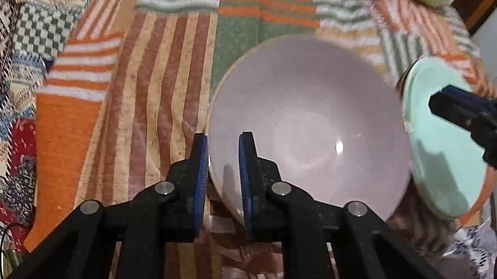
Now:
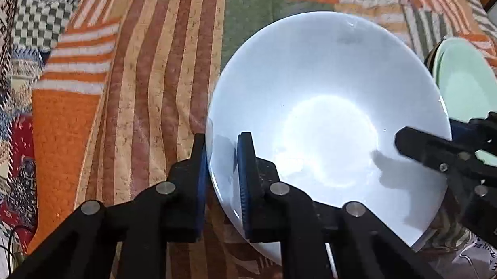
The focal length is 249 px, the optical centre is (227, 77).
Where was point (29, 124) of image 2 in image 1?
[30, 126]
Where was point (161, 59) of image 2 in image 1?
[159, 72]
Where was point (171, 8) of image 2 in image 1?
[169, 27]
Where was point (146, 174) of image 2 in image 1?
[142, 171]
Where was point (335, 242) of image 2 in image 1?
on the gripper
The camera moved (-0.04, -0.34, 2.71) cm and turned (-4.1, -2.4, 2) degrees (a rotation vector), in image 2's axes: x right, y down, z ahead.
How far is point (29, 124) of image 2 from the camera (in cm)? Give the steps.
Match in image 1: (30, 126)
Lens distortion: too large to triangulate
Depth by eye ≈ 23.5 cm
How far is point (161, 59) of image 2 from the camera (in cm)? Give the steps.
Match in image 1: (159, 72)
Lens distortion: small
Corrected for the turn = (159, 72) rotated by (4.1, 2.4, -2) degrees = (169, 56)
Disparity in x = 169 - 161 = 8 px, too small to triangulate
Depth by eye ≈ 18.8 cm
